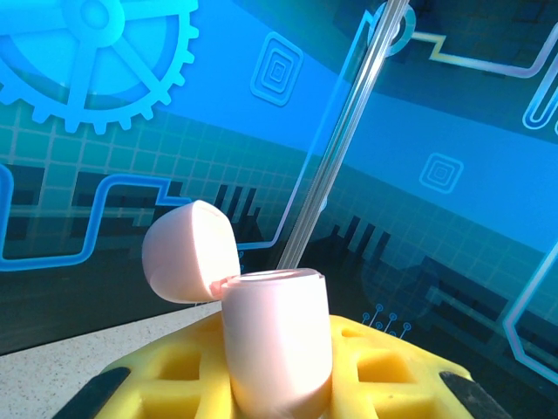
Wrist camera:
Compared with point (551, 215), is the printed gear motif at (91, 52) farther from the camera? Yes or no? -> no
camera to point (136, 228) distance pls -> around 57.1 cm
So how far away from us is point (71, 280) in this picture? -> around 52.3 cm
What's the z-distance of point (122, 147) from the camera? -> around 49.4 cm
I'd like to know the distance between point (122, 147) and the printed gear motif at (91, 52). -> around 12.9 cm
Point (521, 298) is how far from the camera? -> around 64.6 cm
